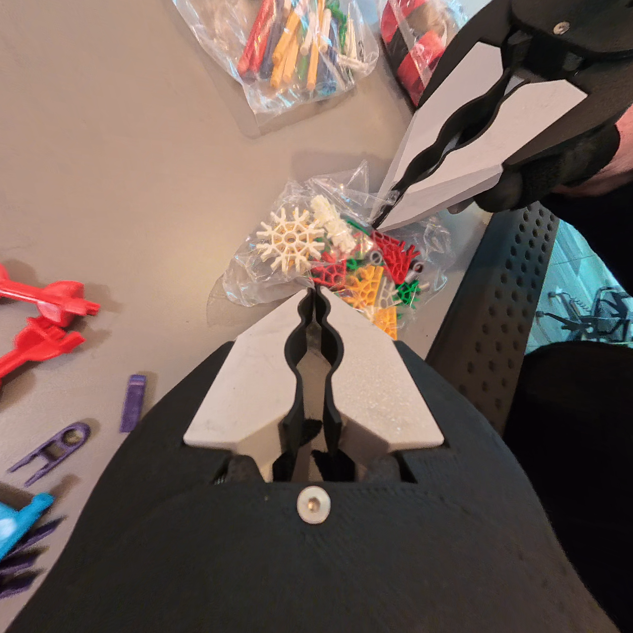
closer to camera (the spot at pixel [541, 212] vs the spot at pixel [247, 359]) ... the spot at pixel [247, 359]
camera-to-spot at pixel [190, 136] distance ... 152 mm
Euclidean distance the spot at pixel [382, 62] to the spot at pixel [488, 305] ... 244 mm
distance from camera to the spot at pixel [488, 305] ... 247 mm
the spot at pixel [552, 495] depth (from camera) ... 179 mm
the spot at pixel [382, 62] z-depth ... 250 mm
